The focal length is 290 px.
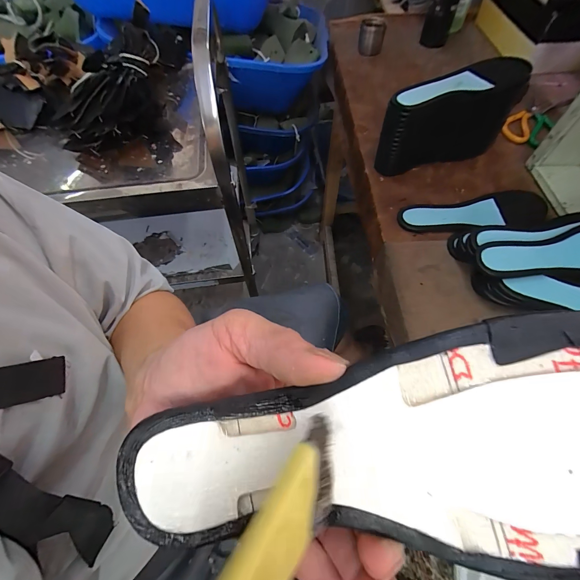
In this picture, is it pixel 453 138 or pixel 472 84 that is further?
pixel 453 138

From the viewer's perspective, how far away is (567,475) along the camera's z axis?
90 mm

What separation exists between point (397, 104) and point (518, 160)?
0.946 feet

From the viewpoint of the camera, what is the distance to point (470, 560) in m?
0.094

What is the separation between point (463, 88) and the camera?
1.490 feet

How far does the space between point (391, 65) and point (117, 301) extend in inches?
32.35

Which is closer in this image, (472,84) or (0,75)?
(472,84)

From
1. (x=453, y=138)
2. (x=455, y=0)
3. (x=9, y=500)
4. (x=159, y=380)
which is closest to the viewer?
(x=159, y=380)

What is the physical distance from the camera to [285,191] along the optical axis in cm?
112.8

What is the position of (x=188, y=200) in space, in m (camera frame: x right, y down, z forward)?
(-0.177, -0.156, 0.510)

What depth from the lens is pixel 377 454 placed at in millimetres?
105

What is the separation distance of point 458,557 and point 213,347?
0.376 ft

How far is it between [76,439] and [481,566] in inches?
10.31

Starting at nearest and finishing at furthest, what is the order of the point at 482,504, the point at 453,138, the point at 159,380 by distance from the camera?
the point at 482,504 → the point at 159,380 → the point at 453,138

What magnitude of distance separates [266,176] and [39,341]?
0.964m

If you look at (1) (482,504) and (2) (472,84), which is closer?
(1) (482,504)

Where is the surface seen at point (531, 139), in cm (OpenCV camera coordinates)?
(46.8, -29.2, 56.8)

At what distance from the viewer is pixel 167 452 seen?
0.128 metres

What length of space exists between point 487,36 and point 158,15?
86.0 centimetres

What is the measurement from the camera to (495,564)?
9.2 centimetres

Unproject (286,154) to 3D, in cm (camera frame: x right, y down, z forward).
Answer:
(-1.2, -49.6, 107.3)

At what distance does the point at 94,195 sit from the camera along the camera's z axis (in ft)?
1.594

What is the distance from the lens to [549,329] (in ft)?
0.321
